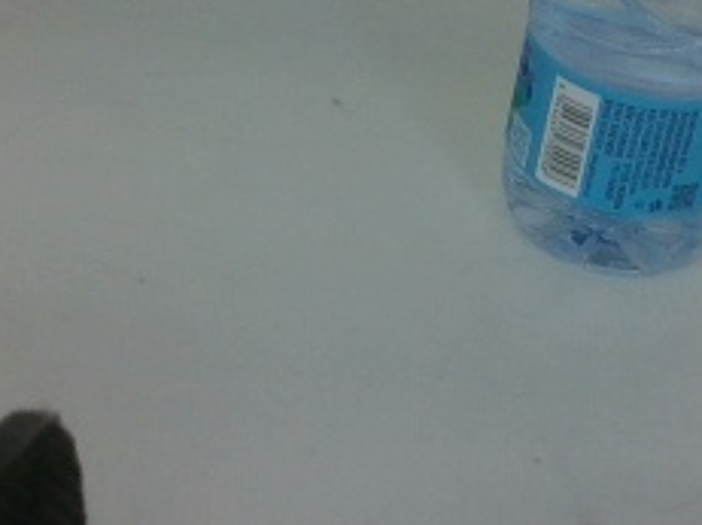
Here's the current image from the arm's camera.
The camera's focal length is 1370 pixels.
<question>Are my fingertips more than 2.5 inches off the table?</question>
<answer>yep</answer>
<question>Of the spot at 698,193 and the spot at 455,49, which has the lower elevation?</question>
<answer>the spot at 455,49</answer>
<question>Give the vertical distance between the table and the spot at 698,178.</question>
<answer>about 1.5 inches</answer>
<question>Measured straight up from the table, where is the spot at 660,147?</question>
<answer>about 1.9 inches</answer>
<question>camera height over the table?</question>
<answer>about 9.4 inches</answer>
